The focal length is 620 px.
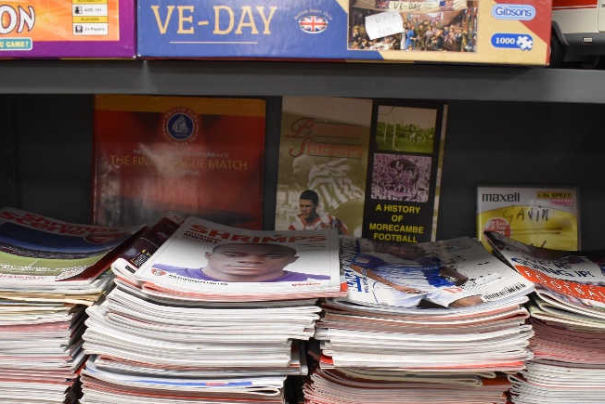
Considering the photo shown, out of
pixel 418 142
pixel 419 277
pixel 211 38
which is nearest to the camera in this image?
pixel 211 38

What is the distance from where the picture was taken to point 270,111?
1.15 m

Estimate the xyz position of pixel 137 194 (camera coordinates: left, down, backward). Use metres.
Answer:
(0.31, -0.01, -1.16)

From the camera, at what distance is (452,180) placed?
1165 mm

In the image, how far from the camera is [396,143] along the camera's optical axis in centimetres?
114

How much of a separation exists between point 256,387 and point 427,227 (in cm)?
51

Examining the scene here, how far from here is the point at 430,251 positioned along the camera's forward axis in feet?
3.45

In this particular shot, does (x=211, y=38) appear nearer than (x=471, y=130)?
Yes

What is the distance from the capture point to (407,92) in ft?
2.48

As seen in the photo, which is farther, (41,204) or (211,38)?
(41,204)

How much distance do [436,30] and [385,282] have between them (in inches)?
13.9

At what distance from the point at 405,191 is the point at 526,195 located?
227 millimetres

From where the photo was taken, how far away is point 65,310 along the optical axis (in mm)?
812

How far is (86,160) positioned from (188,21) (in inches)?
21.4

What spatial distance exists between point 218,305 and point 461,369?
1.07ft

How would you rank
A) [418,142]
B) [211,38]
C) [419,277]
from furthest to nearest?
1. [418,142]
2. [419,277]
3. [211,38]

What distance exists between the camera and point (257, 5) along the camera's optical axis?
720mm

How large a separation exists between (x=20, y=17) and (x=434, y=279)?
641 mm

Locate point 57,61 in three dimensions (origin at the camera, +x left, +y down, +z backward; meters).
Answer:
(0.29, -0.17, -0.76)

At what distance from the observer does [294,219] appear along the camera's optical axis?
1.16m

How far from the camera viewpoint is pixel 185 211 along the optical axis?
1.15 metres

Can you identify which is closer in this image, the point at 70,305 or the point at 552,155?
the point at 70,305

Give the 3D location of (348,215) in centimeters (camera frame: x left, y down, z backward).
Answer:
(-9, 3, -115)
